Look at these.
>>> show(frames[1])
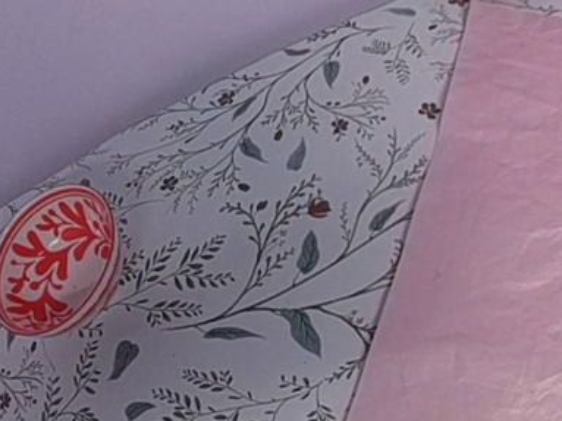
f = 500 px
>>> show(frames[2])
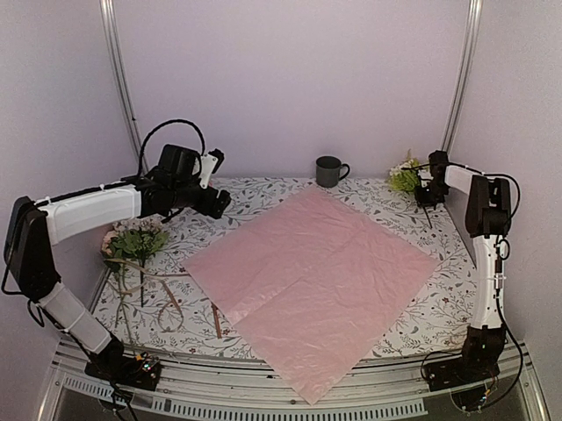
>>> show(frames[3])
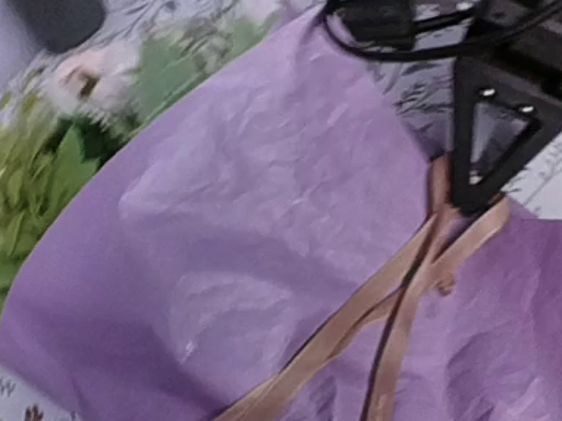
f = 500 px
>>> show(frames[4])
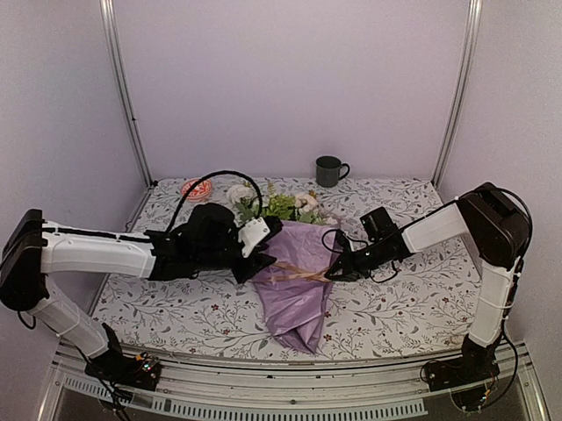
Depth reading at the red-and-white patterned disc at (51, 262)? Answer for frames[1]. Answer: 363 mm.
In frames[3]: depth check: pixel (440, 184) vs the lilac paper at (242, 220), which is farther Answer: Pixel (440, 184).
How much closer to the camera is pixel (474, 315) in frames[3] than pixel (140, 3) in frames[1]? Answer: 159 mm.
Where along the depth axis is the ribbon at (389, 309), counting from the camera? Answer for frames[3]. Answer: 227 mm.
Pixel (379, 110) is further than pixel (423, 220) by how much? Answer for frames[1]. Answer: 58 mm.
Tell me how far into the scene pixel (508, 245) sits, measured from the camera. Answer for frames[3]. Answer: 219 mm.
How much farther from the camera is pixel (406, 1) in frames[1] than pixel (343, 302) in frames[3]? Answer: 213 mm.
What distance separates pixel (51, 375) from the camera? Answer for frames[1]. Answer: 336 mm.
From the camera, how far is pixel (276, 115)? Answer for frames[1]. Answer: 404 mm.
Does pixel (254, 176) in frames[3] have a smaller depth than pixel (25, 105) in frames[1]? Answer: Yes.
